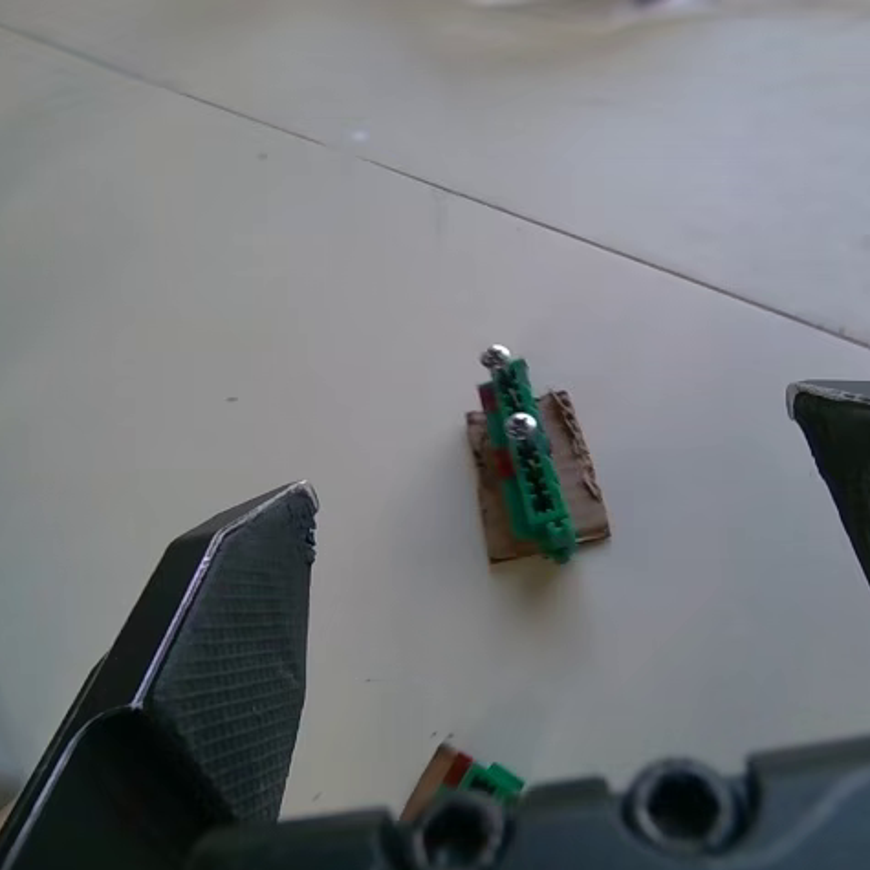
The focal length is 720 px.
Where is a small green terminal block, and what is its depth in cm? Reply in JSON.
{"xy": [537, 511], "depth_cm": 14.6}
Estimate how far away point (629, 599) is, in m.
0.143
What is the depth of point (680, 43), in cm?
22.9
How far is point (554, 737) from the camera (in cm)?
13.1
